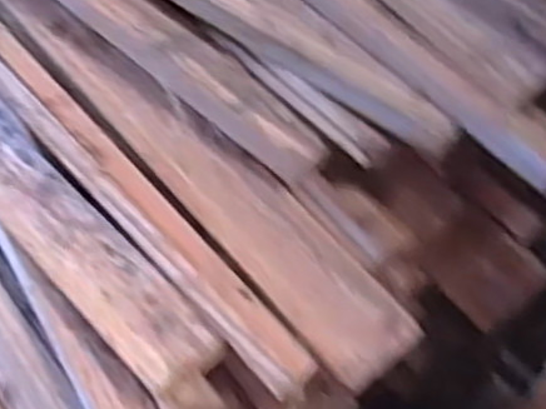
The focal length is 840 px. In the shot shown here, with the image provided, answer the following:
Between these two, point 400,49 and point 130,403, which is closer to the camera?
point 130,403

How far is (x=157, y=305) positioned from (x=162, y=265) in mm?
30

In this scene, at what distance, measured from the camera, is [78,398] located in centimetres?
59.9

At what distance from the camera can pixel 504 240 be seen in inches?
25.42

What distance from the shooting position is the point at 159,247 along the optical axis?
60.2cm

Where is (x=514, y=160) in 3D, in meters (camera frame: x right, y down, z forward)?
(0.153, -0.027, 0.587)

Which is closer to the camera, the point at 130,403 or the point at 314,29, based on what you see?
the point at 130,403

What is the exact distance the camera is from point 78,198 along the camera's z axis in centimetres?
66.1

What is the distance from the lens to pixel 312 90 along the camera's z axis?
0.63 metres

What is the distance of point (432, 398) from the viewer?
0.82 m

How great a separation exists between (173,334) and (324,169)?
0.17 metres

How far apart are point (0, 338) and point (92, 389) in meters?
0.13

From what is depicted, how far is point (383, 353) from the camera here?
57.5cm

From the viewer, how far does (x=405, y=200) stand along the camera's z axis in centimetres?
65.3

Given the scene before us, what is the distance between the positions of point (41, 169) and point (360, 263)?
0.896 ft

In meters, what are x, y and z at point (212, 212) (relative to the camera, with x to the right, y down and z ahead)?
(-0.045, 0.006, 0.618)

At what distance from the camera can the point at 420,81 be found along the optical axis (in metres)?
0.62

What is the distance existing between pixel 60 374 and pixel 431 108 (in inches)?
13.01

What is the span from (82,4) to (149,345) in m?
0.28

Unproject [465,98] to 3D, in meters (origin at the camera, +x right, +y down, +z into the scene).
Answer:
(0.127, -0.071, 0.609)
